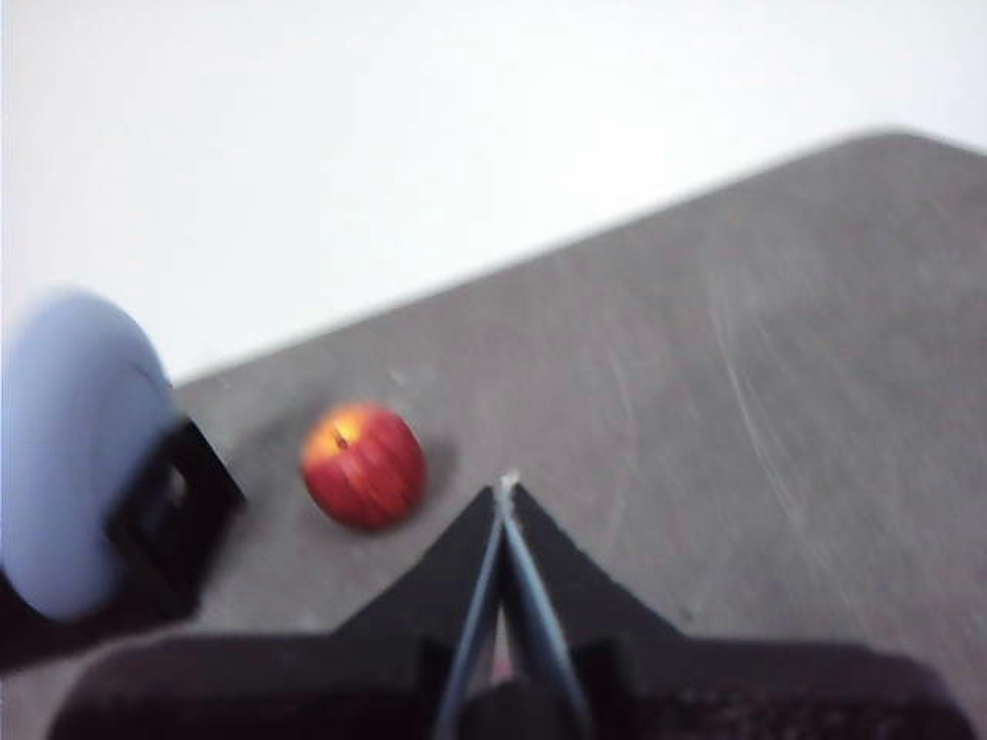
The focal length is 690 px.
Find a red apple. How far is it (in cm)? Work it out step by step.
Position in the image: (361, 454)
Endpoints: (320, 421), (409, 511)
Size in pixels = √((409 - 320)² + (511 - 421)²) = 127 px
Real size ≈ 8.1 cm
Depth = focal length · real size / size in pixels = 690 · 8.1 / 127 = 44.0 cm
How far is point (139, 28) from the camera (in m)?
0.661
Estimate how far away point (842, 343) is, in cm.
44.3
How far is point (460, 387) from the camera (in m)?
0.573
